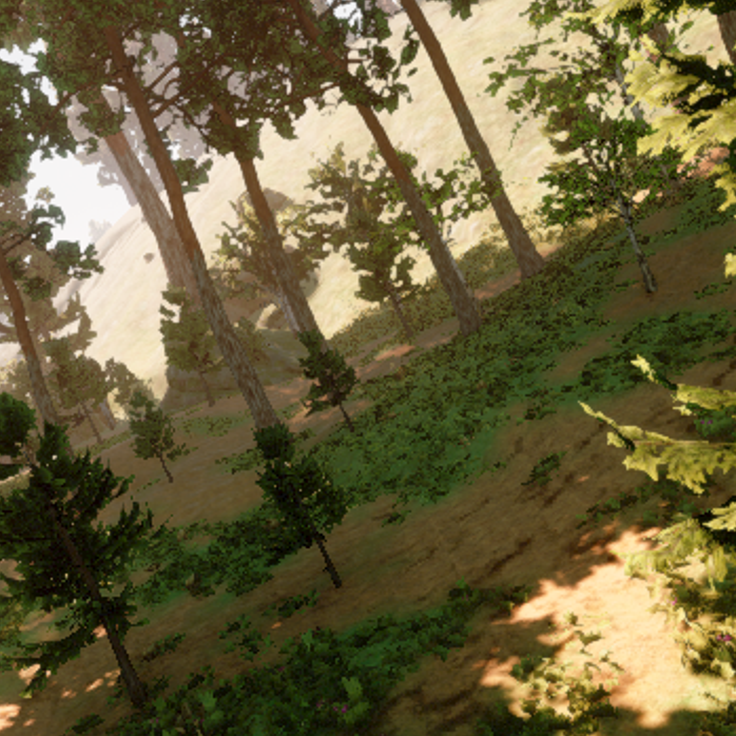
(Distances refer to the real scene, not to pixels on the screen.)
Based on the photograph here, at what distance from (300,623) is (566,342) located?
11738 millimetres

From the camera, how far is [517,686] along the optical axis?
29.4 ft

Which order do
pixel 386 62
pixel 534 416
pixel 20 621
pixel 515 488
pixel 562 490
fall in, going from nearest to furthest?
pixel 562 490, pixel 515 488, pixel 534 416, pixel 20 621, pixel 386 62

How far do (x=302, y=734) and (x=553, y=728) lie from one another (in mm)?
3540

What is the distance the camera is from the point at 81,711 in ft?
42.6

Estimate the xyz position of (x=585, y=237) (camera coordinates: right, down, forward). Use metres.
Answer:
(8.82, -5.54, 29.78)

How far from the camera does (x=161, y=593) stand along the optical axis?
17604 mm

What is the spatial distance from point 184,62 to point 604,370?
1747 cm

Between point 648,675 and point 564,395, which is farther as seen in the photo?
point 564,395

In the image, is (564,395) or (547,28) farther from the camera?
(547,28)

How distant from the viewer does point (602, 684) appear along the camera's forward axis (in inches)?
331

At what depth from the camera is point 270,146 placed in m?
74.8

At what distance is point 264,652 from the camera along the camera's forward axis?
12596mm

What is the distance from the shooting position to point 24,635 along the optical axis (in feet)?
58.0

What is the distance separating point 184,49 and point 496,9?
53264mm

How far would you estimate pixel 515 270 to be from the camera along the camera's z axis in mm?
32115

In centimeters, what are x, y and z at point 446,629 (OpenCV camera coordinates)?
(111, 402, 1097)

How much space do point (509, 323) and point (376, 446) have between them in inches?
258

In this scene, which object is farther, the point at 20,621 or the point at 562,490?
the point at 20,621

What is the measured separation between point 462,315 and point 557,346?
5.38m

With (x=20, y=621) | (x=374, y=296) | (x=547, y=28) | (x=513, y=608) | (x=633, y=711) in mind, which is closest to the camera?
(x=633, y=711)

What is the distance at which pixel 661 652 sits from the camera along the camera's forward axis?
8.63 m

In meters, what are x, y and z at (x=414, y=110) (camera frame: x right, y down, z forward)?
(3.56, -21.45, 56.39)
